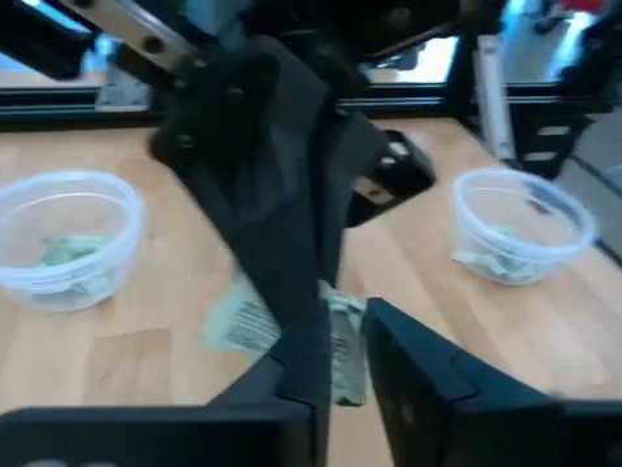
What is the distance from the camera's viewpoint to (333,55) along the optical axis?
156 millimetres

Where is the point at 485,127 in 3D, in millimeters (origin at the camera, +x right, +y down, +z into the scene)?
(215, -130, 521)

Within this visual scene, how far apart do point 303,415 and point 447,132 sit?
544 mm

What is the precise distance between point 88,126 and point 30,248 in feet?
0.703

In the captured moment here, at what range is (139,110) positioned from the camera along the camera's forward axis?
46.5 centimetres

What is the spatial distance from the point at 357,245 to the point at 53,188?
0.768ft

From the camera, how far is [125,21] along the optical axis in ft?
0.386

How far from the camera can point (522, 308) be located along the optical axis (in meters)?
0.316

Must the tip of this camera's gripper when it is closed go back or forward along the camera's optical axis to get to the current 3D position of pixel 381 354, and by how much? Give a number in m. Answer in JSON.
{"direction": "back", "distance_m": 0.021}

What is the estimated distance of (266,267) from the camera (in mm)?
124

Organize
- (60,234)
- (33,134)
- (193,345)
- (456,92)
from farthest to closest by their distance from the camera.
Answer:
(456,92) > (33,134) > (60,234) > (193,345)

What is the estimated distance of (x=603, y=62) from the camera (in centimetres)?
60.8

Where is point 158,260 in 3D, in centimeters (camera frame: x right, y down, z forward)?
(-11.6, 2.0, 31.8)

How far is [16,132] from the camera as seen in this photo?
1.434 feet

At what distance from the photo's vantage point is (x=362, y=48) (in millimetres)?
166

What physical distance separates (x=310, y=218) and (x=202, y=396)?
0.530 ft

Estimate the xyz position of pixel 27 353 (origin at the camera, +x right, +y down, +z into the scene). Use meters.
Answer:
(-0.170, 0.072, 0.247)

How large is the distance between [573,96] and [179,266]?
0.622 meters

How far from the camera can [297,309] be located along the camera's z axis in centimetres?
11.8

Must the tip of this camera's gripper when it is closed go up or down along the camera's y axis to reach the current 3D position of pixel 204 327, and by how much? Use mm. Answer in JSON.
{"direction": "down", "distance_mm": 42}

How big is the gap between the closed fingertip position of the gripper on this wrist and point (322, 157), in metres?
0.058

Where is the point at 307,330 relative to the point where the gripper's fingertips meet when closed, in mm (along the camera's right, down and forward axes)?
(-9, -1, -25)

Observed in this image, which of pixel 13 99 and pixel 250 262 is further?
pixel 13 99

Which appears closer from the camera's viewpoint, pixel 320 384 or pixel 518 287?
pixel 320 384

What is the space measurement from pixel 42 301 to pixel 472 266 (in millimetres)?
316

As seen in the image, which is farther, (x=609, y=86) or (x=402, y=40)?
(x=609, y=86)

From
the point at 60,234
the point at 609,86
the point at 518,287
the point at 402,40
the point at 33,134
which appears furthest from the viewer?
the point at 609,86
